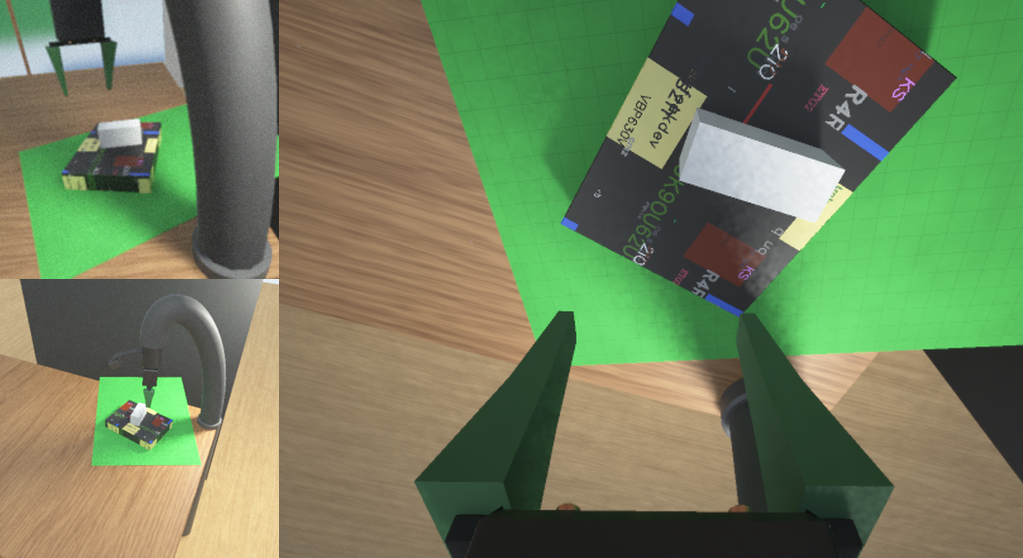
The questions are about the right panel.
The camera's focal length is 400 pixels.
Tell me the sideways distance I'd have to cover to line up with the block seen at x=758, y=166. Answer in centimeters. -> Right 5.2 cm
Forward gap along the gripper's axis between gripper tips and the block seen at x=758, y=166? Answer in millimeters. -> 81 mm
